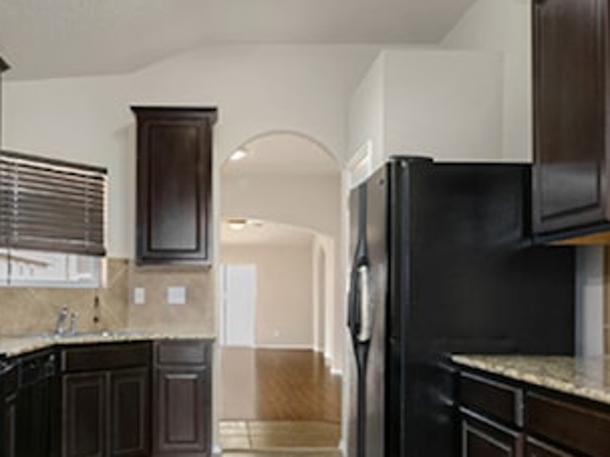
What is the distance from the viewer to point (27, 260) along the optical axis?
4.34m

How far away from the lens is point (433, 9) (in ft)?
14.5

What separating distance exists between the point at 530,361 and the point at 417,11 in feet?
8.45

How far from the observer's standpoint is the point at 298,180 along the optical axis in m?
8.86

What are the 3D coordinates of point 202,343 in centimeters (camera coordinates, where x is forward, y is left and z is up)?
(433, 68, -75)

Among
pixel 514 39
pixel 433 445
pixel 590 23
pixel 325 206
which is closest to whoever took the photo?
pixel 590 23

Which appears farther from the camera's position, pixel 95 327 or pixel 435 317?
pixel 95 327

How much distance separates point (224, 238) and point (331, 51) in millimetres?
8153

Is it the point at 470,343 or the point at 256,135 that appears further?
the point at 256,135

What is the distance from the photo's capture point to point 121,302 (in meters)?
4.64

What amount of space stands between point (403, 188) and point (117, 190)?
250 centimetres

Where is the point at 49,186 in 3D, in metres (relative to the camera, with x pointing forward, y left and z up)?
(4.37, 1.71, 0.28)

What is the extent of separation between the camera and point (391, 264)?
9.74ft

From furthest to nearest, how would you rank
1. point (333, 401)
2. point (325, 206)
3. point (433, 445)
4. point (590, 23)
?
point (325, 206) > point (333, 401) > point (433, 445) > point (590, 23)

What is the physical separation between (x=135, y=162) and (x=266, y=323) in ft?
31.0

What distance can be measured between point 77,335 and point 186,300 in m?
0.91

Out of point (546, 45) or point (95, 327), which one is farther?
point (95, 327)

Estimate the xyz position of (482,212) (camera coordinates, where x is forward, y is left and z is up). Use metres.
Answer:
(2.99, -0.74, 0.06)

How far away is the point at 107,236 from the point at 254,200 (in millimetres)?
4240

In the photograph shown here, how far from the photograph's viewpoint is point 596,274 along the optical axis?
9.70ft

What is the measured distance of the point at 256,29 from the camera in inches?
183

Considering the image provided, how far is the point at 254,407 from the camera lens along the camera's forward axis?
6.54 metres

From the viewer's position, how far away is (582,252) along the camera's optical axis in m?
3.06
